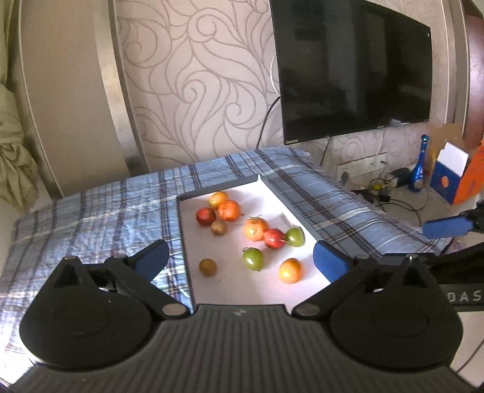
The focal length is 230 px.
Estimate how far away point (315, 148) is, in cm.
84.2
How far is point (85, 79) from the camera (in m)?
0.471
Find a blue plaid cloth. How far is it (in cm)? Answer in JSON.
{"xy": [94, 224], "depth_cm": 43.4}
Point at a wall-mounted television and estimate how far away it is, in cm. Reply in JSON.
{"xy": [355, 62], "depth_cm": 62.9}
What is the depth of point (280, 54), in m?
0.564
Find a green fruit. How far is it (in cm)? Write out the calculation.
Position in the image: (253, 255)
Edge pixels: (253, 247), (253, 270)
Span in pixels = 270 - 247 = 23 px
Real span ≈ 2.9 cm
Distance = focal length * real span / span in pixels = 230 * 2.9 / 23 = 29.0 cm
